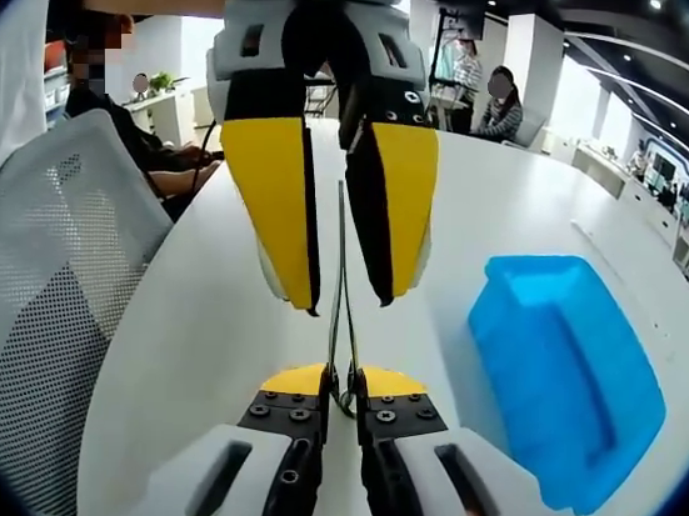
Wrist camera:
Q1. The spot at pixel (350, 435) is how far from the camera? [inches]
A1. 4.5

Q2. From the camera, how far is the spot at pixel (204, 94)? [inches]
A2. 114.2

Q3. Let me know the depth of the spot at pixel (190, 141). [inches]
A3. 109.5

